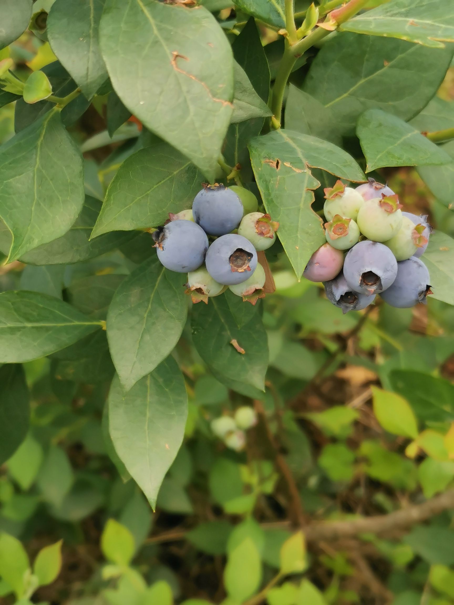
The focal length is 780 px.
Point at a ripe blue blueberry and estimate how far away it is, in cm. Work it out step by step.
Pixel: (181, 245)
Endpoints: (157, 230), (203, 260)
Span in the image = sqrt((203 - 157)^2 + (260 - 230)^2) = 55 px
Physical span: about 1.5 cm
Distance = focal length * physical span / span in the image = 780 * 1.5 / 55 = 21.3 cm
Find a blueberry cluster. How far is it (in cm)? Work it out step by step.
Pixel: (370, 249)
Endpoints: (340, 181), (392, 305)
Span in the image = sqrt((392 - 340)^2 + (305 - 181)^2) = 134 px
Physical span: about 3.8 cm
Distance = focal length * physical span / span in the image = 780 * 3.8 / 134 = 22.1 cm
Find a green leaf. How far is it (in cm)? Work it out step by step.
Pixel: (259, 83)
Endpoints: (241, 172), (252, 17)
Span in the image = sqrt((252 - 241)^2 + (172 - 17)^2) = 155 px
Physical span: about 5.1 cm
Distance = focal length * physical span / span in the image = 780 * 5.1 / 155 = 25.7 cm
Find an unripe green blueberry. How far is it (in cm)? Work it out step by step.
Pixel: (380, 218)
Endpoints: (364, 236), (397, 197)
Span in the image = sqrt((397 - 364)^2 + (236 - 197)^2) = 51 px
Physical span: about 1.4 cm
Distance = focal length * physical span / span in the image = 780 * 1.4 / 51 = 21.4 cm
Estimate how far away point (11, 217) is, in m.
0.212
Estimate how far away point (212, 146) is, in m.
0.190
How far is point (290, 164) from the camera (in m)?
0.222
